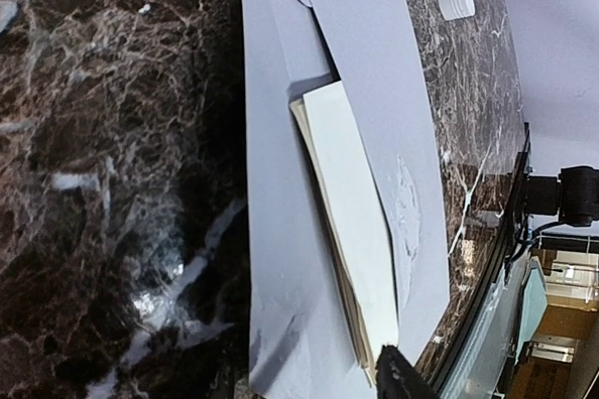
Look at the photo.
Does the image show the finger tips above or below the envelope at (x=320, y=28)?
below
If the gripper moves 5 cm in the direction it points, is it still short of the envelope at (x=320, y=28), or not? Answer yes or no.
yes
